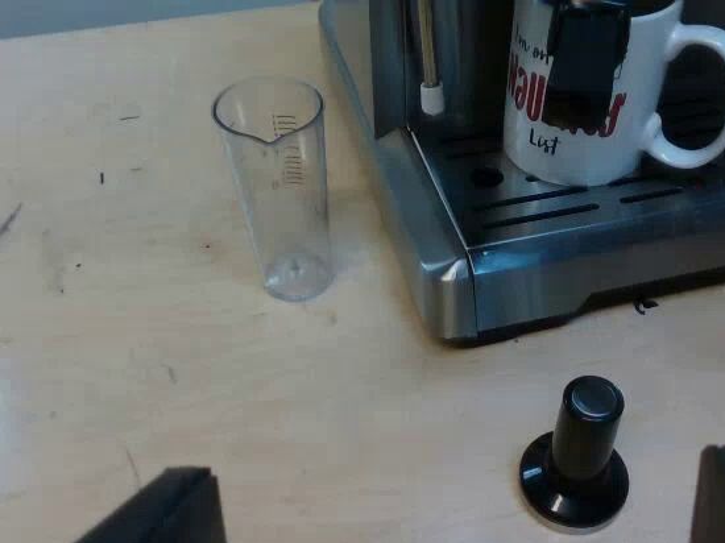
<question>If this picture were rotated 90 degrees clockwise, which of the white mug or the black-knobbed tamper would be further left?</question>
<answer>the black-knobbed tamper</answer>
<question>Suppose the picture is rotated 270 degrees clockwise. Is the white mug then in the top or bottom half?</question>
<answer>top</answer>
<question>In which direction, right or left, would the white mug travel across the frame if it were brought toward the middle?</question>
<answer>left</answer>
<question>Which side of the image, left or right, is nearer to the round knob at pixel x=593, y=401?</question>
<answer>right</answer>
<question>Looking from the bottom of the picture upward, is the white mug seen earlier than the round knob?</question>
<answer>no</answer>
